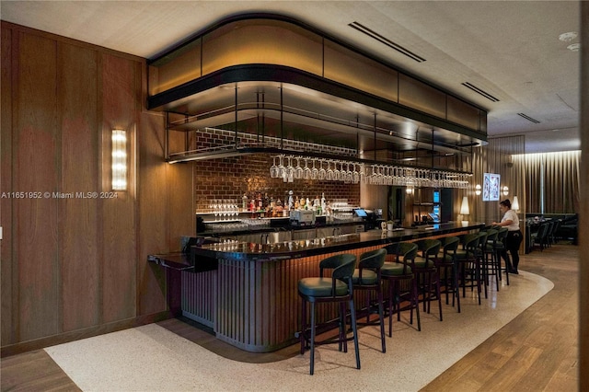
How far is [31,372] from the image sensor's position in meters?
3.61

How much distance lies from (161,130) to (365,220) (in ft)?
17.4

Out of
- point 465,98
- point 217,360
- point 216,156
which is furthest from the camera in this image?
point 465,98

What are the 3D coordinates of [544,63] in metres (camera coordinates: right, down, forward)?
(3.40, -1.81, 5.29)

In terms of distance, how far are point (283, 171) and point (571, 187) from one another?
14390 millimetres

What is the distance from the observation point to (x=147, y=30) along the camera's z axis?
4.22 metres

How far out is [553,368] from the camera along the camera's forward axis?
364cm

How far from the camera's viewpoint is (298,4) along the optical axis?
3.69 meters

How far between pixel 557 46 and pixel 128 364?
5.97 m

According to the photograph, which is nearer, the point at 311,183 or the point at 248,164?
the point at 248,164

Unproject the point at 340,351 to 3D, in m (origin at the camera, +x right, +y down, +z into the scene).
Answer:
(0.47, 1.59, 3.98)

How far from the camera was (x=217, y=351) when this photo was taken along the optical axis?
13.1ft

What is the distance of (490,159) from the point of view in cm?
1109

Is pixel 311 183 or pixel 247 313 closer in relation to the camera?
pixel 247 313

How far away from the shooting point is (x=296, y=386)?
3266mm

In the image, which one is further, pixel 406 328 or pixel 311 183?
pixel 311 183

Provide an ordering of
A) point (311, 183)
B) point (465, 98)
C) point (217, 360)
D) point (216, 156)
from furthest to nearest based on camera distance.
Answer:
point (311, 183) > point (465, 98) > point (216, 156) > point (217, 360)

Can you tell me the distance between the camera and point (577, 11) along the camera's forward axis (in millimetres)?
3766

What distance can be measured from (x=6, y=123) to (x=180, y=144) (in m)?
2.00

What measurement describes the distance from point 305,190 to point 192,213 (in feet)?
10.7

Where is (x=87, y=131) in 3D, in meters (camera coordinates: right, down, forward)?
(-2.44, -0.77, 4.59)

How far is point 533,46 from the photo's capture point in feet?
15.4

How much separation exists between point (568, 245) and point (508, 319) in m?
10.4
